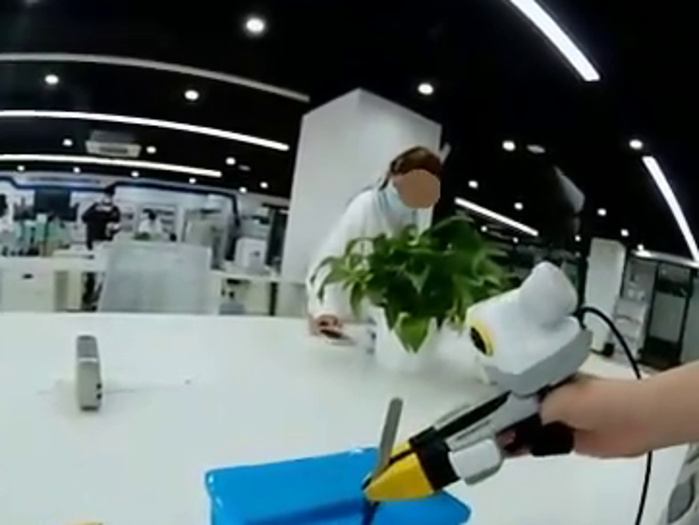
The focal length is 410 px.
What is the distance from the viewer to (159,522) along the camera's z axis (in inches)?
9.52

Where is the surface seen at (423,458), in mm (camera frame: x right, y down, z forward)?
(52, 126, 241)

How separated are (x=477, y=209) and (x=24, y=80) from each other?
5219 mm

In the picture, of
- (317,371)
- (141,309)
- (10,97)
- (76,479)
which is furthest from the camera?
(10,97)

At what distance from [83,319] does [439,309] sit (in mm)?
842

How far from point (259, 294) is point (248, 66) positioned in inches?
82.86

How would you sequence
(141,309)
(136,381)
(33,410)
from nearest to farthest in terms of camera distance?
1. (33,410)
2. (136,381)
3. (141,309)

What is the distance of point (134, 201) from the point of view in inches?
178.56

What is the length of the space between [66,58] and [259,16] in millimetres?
1858

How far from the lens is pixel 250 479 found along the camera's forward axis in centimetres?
26.4

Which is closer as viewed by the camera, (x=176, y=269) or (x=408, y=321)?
(x=408, y=321)

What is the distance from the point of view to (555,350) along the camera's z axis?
0.231 meters

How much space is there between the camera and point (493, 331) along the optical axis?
25.4cm

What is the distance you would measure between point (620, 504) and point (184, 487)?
49.4 cm

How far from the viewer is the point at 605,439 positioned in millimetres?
219

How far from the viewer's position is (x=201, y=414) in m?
0.465

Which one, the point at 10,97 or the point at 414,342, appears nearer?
the point at 414,342

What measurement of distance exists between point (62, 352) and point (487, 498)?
0.710m

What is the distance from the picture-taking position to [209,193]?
4862mm

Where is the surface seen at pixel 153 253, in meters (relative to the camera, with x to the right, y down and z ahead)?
(-0.806, -0.059, 1.556)

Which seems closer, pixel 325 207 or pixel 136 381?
pixel 136 381

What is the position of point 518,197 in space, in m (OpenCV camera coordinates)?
(2.118, -0.872, 4.787)

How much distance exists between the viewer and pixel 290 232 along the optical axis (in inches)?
147.93
